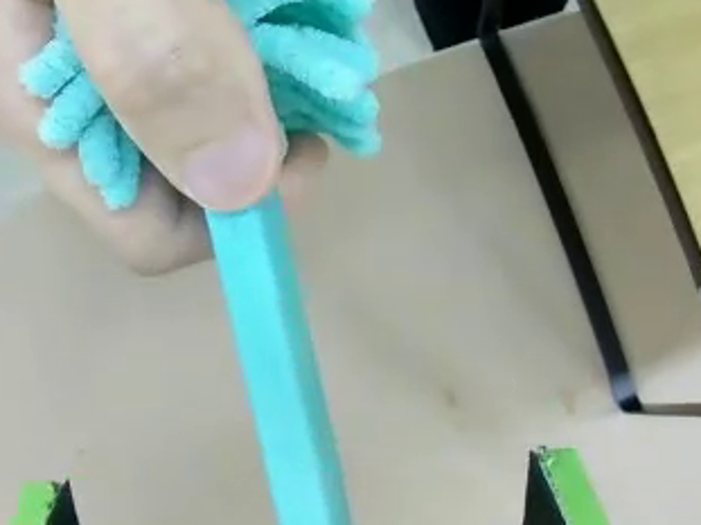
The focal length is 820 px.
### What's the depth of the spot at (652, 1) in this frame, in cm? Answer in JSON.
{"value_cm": 25.4}

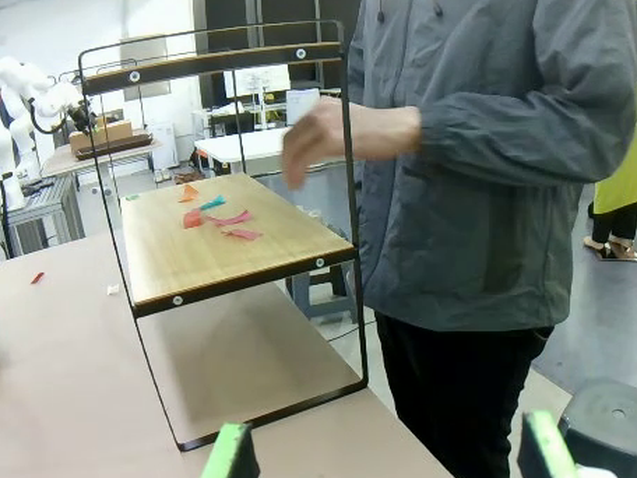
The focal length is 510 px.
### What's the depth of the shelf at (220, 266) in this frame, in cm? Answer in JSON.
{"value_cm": 44.6}

